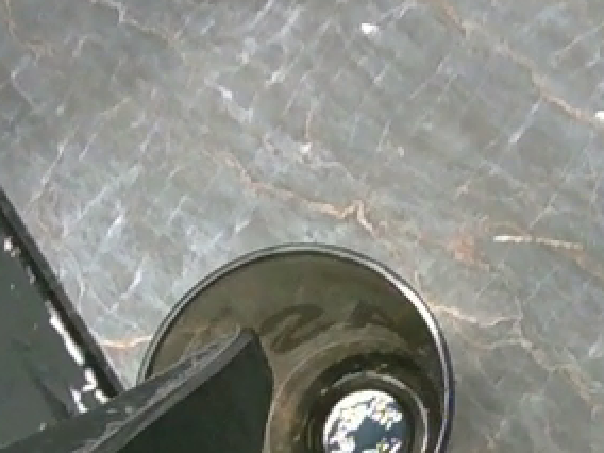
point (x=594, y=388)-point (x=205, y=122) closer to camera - point (x=594, y=388)
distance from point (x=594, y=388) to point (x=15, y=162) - 0.256 m
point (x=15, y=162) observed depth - 0.422 m
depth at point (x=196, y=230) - 0.389 m
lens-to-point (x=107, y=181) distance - 0.407 m
